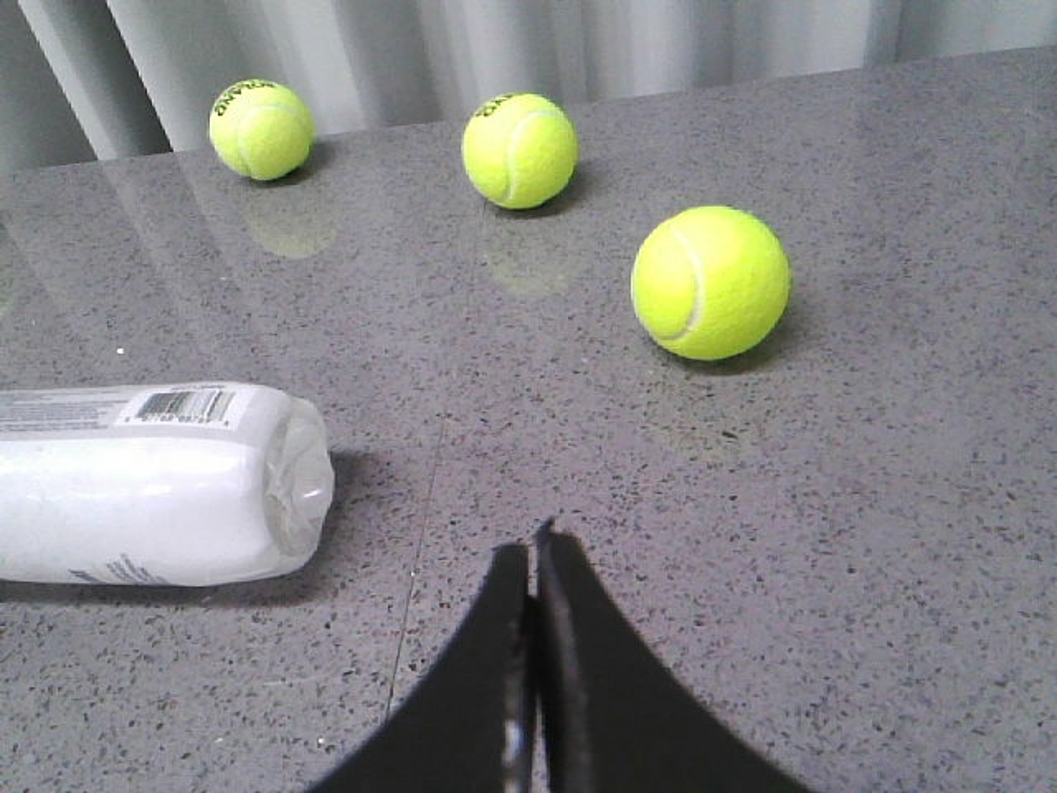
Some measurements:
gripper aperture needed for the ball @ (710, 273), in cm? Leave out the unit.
6.6
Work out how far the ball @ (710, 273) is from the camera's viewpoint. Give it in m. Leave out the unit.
0.331
